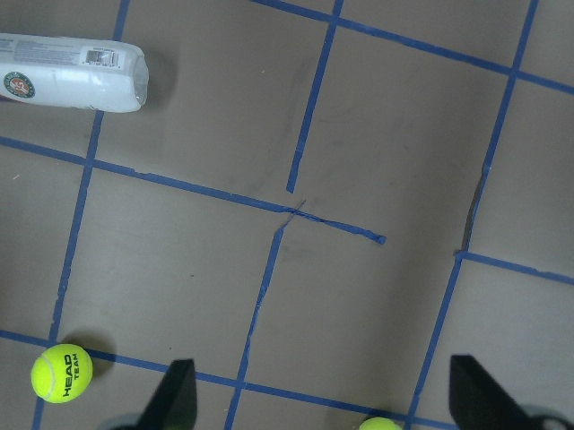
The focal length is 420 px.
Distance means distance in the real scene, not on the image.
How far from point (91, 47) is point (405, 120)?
364mm

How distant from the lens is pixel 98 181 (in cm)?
50.6

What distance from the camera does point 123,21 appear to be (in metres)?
0.487

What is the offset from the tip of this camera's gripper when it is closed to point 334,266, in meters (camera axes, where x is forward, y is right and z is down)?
(0.376, 0.047, 0.007)

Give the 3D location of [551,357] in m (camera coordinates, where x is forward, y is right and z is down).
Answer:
(0.570, 0.362, 0.195)

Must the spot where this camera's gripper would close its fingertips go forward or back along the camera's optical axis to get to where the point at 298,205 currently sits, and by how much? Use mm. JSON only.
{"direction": "forward", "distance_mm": 364}

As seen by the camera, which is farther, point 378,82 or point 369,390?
point 369,390

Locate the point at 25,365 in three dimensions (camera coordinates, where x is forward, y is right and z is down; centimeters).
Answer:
(52.8, -33.5, 19.0)

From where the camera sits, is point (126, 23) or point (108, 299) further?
point (108, 299)

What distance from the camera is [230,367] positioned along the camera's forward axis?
545 mm

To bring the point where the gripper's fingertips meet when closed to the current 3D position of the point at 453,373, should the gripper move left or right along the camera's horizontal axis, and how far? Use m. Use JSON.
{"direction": "right", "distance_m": 0.044}

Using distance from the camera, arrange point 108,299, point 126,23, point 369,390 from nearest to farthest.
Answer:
1. point 126,23
2. point 108,299
3. point 369,390

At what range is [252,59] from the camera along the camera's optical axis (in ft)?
1.638

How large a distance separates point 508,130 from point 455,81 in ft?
0.305

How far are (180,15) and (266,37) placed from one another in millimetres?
104

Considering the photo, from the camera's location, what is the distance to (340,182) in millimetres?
524

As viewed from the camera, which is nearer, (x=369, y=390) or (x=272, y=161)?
(x=272, y=161)

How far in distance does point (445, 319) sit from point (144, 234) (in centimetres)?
40.6

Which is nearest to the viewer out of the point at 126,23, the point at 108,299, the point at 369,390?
the point at 126,23

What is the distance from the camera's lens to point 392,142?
521 millimetres

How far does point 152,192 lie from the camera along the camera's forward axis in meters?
0.512

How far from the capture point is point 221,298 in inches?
20.99

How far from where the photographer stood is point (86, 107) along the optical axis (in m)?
0.457

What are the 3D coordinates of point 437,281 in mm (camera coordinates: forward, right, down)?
(547, 196, 86)

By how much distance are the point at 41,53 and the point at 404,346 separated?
0.546 meters

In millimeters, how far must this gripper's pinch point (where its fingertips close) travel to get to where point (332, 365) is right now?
419

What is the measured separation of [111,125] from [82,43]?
0.329ft
